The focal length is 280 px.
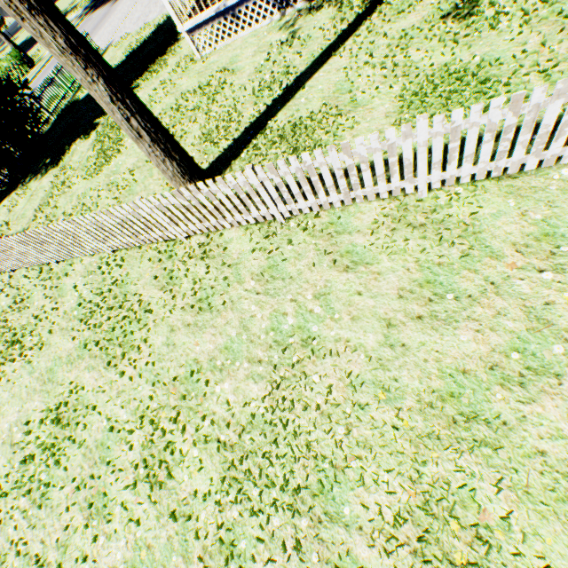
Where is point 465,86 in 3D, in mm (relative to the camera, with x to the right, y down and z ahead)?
(3355, -3650, 5250)

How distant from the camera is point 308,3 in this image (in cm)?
966

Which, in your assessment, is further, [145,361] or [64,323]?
[64,323]

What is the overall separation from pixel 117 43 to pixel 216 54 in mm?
13987

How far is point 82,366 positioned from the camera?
6137 millimetres

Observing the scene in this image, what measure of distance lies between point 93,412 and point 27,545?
6.91 ft

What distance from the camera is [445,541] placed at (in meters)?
2.82

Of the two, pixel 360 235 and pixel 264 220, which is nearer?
pixel 360 235

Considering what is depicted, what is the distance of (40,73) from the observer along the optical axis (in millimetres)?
27219

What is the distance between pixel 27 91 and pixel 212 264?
110 ft

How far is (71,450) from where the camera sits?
17.2ft

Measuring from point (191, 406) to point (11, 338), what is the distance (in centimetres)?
663

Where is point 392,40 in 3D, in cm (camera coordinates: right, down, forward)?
(263, -590, 688)

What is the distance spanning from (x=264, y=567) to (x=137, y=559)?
1969mm

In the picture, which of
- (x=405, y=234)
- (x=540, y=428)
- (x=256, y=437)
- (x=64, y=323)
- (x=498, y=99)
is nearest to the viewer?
(x=540, y=428)

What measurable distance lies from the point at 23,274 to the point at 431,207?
468 inches

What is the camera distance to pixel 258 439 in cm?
394

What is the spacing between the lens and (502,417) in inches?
121

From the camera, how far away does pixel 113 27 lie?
872 inches

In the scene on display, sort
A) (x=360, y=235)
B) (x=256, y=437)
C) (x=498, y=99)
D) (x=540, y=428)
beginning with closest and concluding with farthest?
(x=540, y=428) < (x=498, y=99) < (x=256, y=437) < (x=360, y=235)

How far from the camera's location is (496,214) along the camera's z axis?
405cm

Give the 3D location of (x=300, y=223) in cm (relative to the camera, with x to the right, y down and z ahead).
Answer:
(32, -117, 546)

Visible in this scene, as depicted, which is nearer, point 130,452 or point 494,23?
point 130,452
